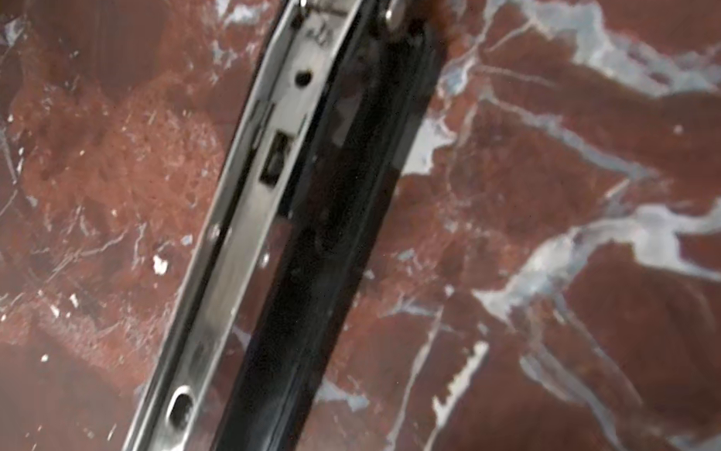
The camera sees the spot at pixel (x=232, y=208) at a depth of 4 in.
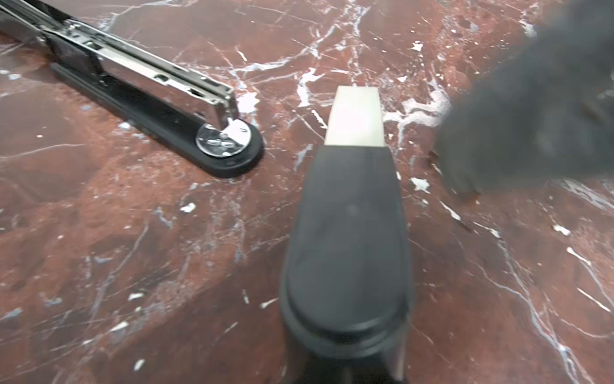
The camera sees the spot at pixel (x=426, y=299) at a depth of 5 in.
